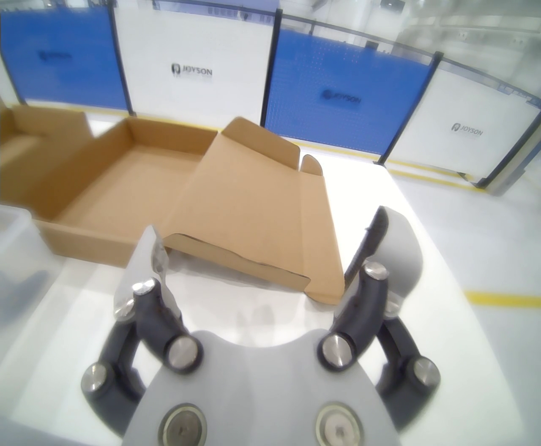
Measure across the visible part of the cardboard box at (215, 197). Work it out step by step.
Actual size ≈ 48.6 cm
Endpoints: (54, 169), (331, 218)
Size in the image = √((331 − 54)² + (218 − 169)²) = 281 px
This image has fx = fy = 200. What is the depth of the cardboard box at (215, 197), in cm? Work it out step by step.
Depth = focal length × actual size ÷ size in the image = 200 × 48.6 ÷ 281 = 34.6 cm
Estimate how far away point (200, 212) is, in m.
0.290
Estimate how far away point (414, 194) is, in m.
2.182
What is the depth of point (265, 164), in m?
0.452
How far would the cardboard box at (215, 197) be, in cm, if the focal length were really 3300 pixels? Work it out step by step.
Depth = focal length × actual size ÷ size in the image = 3300 × 48.6 ÷ 281 = 570.7 cm
